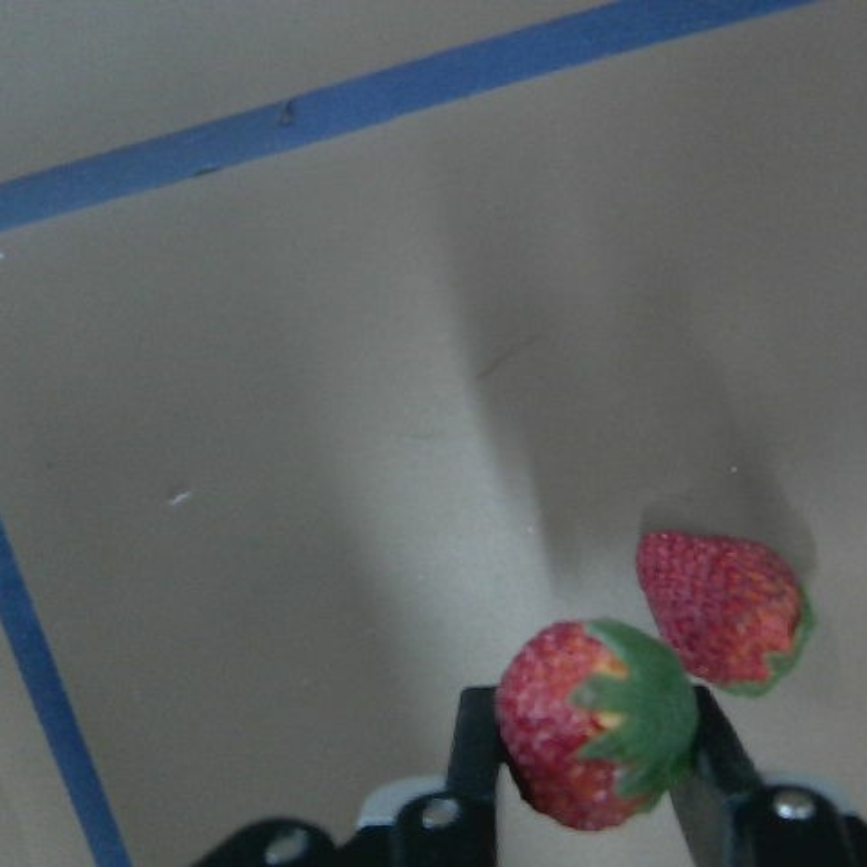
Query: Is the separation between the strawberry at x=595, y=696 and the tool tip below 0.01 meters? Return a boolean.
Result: false
